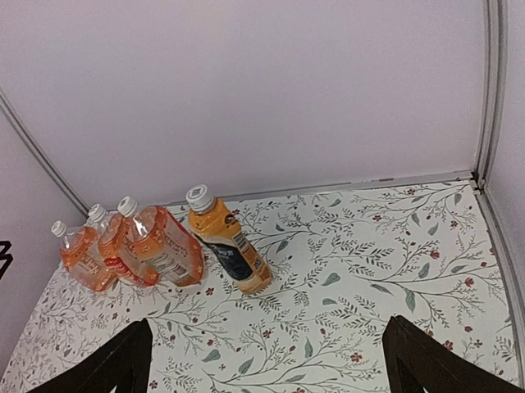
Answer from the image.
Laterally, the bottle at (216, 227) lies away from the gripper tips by 0.058 m to the left.
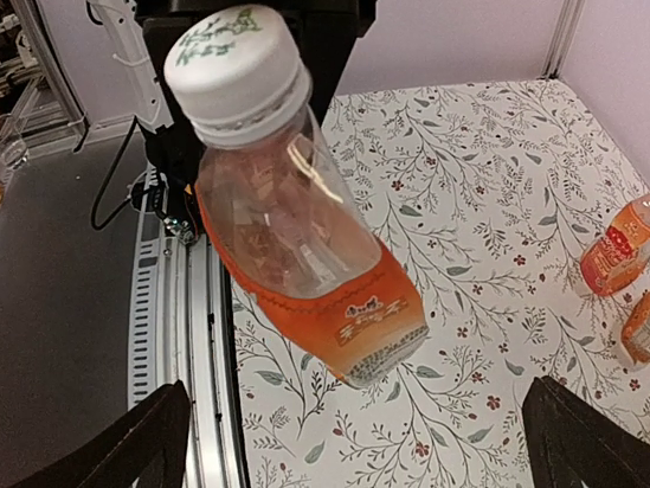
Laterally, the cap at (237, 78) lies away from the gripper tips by 0.024 m to the left.
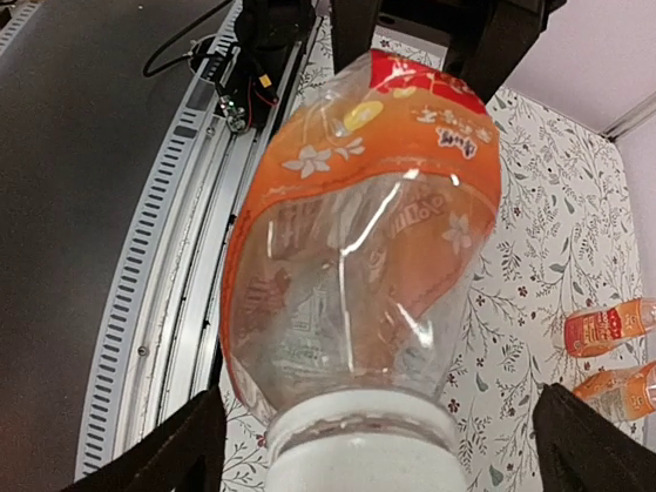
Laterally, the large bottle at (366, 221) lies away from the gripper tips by 0.003 m to the left.
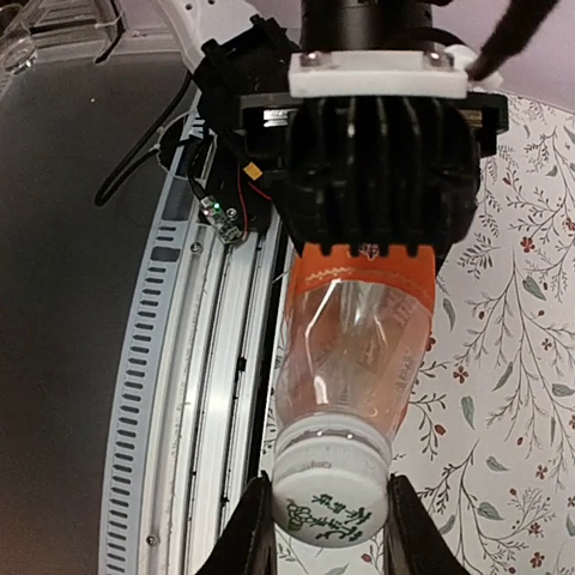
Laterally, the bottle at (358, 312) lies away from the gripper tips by 0.009 m to the right.
